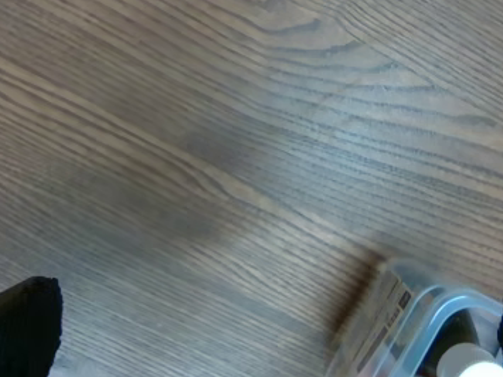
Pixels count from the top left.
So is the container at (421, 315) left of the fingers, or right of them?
right
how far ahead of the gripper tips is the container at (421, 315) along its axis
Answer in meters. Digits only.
0.108
